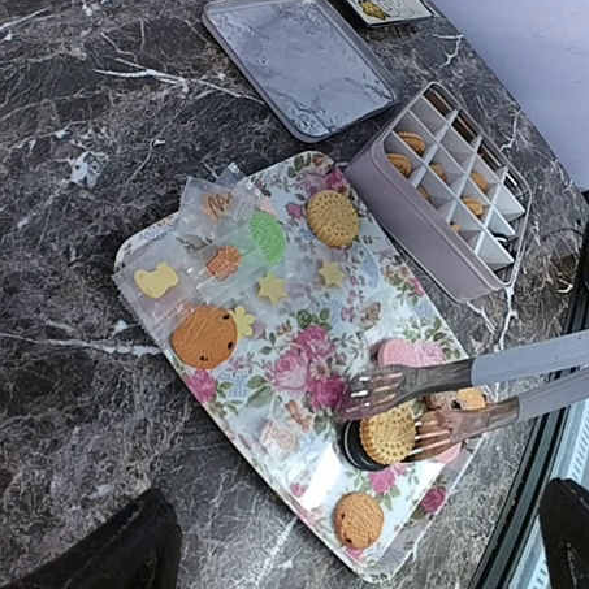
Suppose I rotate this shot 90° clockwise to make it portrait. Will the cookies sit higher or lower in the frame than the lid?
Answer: lower
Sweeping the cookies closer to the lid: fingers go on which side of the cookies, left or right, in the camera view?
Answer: right
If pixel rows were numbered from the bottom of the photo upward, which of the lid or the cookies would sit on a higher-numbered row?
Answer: the lid
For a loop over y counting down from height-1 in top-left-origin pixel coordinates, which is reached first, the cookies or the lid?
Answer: the cookies
